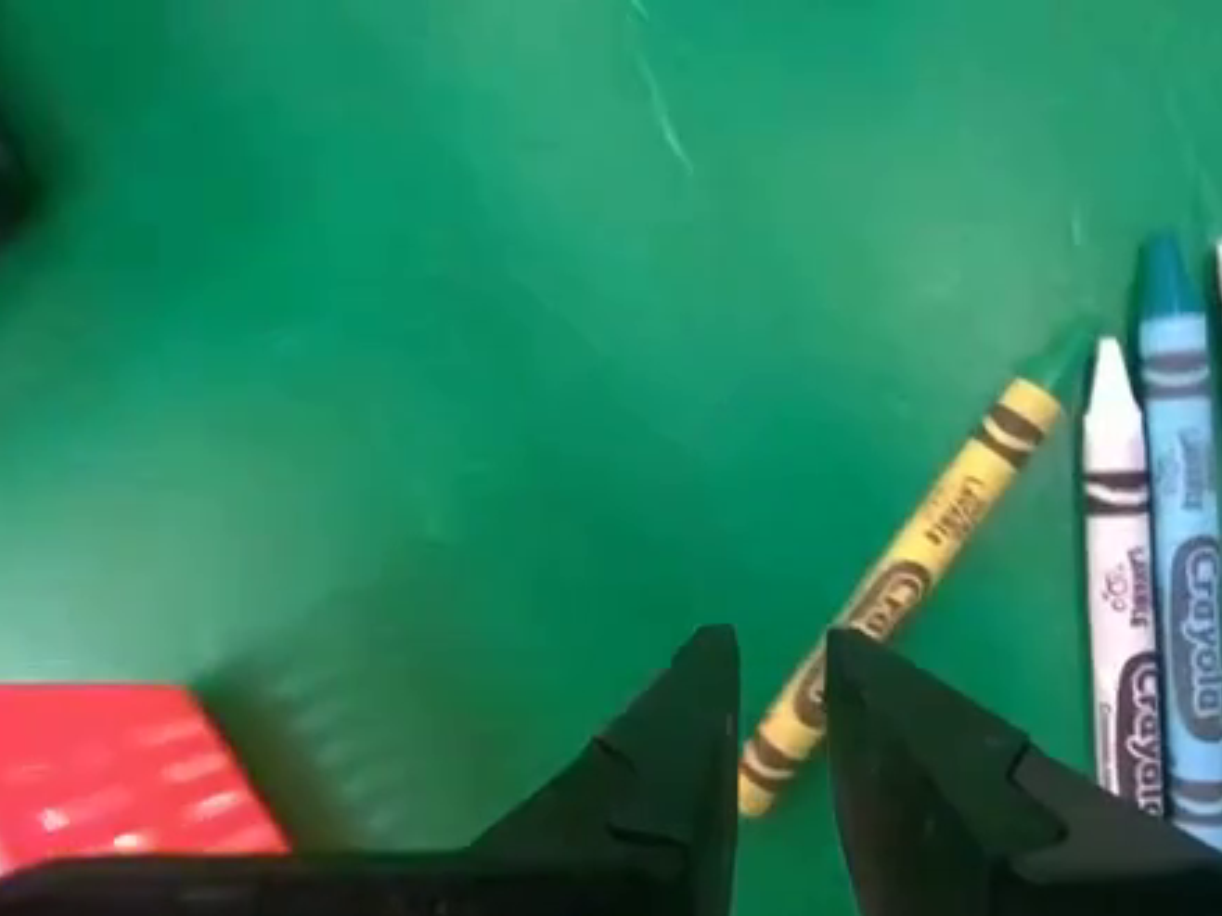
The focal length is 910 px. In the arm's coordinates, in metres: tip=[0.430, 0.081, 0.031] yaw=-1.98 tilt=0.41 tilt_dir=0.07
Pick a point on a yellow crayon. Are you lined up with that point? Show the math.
Yellow crayon: pixel (917, 561)
Spot straight below the gripper: (808, 633)
Error right in the picture ≈ 0.017 m
Error up in the picture ≈ 0.012 m
Picture right, in the arm's axes = (cos(yaw), sin(yaw)) = (cos(-1.98), sin(-1.98)) = (-0.398, -0.917)
Picture up, in the arm's axes = (-sin(yaw), cos(yaw)) = (0.917, -0.398)
Move = error right × picture right + error up × picture up = 0.017 × (-0.398, -0.917) + 0.012 × (0.917, -0.398) = (0.004, -0.020) m
New position = tip + move = (0.430, 0.081) + (0.004, -0.020) = (0.434, 0.061) m
Distance to move = √(0.004² + (-0.020)²) = 0.02040 m
Lined up (within 0.02 m)? 0.02040 ≥ 0.02, so no
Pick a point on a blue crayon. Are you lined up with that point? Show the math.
Blue crayon: pixel (1181, 561)
Spot straight below the gripper: (808, 633)
Error right in the picture ≈ 0.054 m
Error up in the picture ≈ 0.012 m
Picture right, in the arm's axes = (cos(yaw), sin(yaw)) = (cos(-1.98), sin(-1.98)) = (-0.398, -0.917)
Picture up, in the arm's axes = (-sin(yaw), cos(yaw)) = (0.917, -0.398)
Move = error right × picture right + error up × picture up = 0.054 × (-0.398, -0.917) + 0.012 × (0.917, -0.398) = (-0.010, -0.054) m
New position = tip + move = (0.430, 0.081) + (-0.010, -0.054) = (0.420, 0.027) m
Distance to move = √((-0.010)² + (-0.054)²) = 0.055 m
Lined up (within 0.02 m)? 0.055 ≥ 0.02, so no
